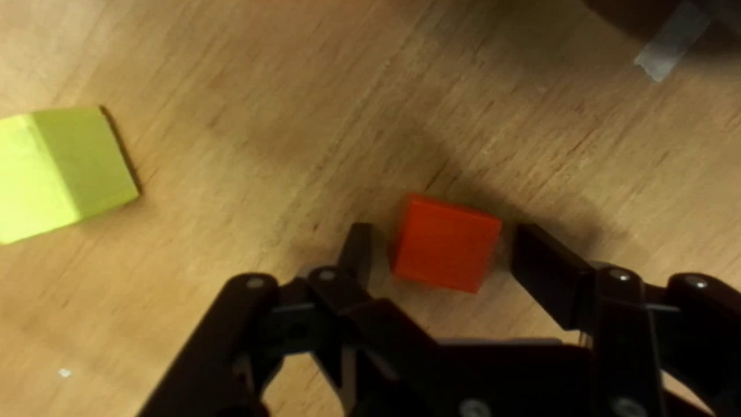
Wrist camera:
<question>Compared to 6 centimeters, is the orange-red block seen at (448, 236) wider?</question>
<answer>no</answer>
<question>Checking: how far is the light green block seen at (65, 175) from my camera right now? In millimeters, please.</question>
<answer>Its depth is about 124 millimeters.</answer>
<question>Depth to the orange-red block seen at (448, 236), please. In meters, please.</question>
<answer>Looks like 0.144 meters.</answer>
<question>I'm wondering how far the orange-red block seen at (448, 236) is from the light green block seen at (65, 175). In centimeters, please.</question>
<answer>11.9 centimeters</answer>
